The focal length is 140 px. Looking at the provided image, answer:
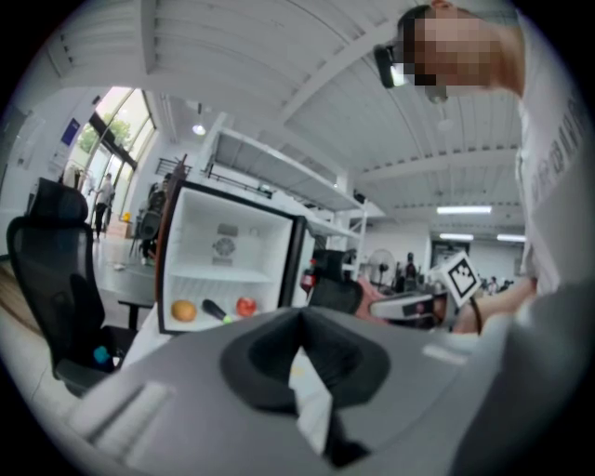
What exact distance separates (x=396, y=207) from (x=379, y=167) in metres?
2.005

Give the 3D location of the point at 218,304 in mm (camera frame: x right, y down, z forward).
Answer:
(-351, 296, 537)

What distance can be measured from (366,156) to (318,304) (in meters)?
2.536

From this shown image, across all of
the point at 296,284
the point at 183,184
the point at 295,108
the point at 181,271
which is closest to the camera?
the point at 183,184

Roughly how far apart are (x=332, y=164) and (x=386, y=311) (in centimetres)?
248.8

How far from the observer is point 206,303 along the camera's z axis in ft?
1.442

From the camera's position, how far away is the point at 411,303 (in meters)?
0.159

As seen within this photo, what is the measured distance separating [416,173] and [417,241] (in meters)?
3.267

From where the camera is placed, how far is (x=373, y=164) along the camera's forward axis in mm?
2273

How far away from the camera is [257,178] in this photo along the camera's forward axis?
61.42 inches

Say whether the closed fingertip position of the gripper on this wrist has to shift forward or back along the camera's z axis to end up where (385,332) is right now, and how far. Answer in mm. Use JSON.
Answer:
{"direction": "back", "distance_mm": 54}

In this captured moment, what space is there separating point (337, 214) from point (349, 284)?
5.980ft

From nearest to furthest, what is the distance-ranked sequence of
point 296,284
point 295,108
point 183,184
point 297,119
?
point 183,184 → point 296,284 → point 295,108 → point 297,119

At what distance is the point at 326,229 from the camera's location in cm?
159.1

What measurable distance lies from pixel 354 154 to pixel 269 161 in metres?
1.798

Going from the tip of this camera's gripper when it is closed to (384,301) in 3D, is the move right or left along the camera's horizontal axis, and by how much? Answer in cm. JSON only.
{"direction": "right", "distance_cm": 13.0}

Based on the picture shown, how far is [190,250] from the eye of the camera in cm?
48.1

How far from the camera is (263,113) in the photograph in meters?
1.468

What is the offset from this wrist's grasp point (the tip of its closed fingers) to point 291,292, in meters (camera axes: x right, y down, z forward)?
(-0.034, 0.149, 0.385)

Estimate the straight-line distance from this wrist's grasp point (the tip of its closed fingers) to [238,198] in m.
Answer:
0.394

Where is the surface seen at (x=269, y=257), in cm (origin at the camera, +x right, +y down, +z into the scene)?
(-12.6, 8.4, 59.3)

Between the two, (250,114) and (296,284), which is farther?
(250,114)

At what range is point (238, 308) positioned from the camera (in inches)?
18.41

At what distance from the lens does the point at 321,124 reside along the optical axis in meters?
1.687

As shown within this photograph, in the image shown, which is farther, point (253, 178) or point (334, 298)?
point (253, 178)

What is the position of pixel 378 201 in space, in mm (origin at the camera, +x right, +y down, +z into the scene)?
(2158, -980, 3406)

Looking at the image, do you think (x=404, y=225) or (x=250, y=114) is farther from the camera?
(x=404, y=225)
